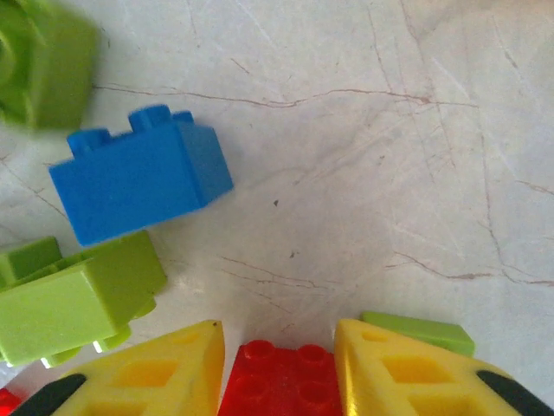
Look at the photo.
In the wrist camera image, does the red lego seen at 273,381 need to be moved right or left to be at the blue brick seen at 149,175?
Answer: left
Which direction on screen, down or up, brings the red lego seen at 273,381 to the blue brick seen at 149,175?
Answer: up
